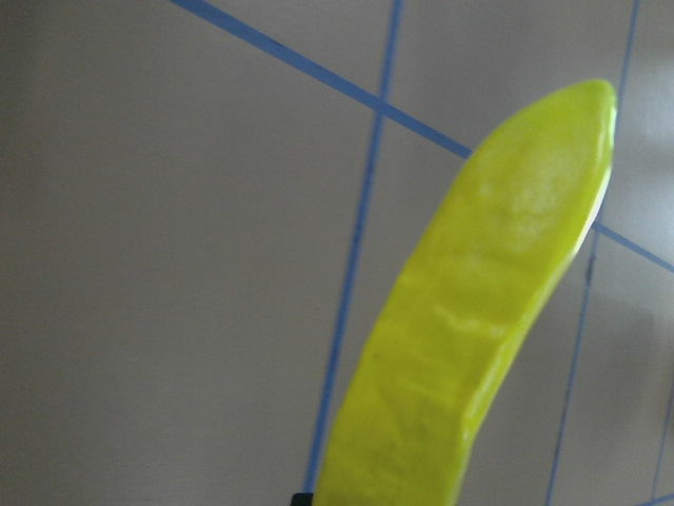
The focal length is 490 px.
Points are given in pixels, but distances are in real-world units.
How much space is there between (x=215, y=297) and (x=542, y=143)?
222 millimetres

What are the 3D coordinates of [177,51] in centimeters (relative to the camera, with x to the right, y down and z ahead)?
(-9.0, -11.5, 27.6)

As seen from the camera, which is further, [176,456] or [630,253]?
[630,253]

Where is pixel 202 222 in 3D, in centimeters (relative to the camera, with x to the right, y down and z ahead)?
(-8.1, -1.9, 29.6)

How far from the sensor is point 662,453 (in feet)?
2.646

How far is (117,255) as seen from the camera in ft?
0.883

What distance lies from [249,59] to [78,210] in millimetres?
135

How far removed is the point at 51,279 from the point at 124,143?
8.1 centimetres

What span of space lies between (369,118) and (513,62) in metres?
0.189

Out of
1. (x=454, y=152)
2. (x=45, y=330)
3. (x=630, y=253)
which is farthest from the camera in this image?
(x=630, y=253)

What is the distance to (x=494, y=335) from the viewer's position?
0.441 feet

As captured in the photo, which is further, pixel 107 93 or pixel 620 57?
pixel 620 57

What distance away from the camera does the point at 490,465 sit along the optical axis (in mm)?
507

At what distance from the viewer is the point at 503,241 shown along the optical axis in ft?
0.451

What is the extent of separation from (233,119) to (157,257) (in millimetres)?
95

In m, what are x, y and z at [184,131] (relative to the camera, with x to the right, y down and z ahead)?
(-0.088, -0.072, 0.284)

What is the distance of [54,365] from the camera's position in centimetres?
25.6

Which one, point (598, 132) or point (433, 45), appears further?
point (433, 45)

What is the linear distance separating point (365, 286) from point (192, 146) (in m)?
0.167

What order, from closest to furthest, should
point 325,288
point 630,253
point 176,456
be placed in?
1. point 176,456
2. point 325,288
3. point 630,253

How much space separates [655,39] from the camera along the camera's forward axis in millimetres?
633

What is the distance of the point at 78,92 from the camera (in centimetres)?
24.9

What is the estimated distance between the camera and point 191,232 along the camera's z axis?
0.960 ft
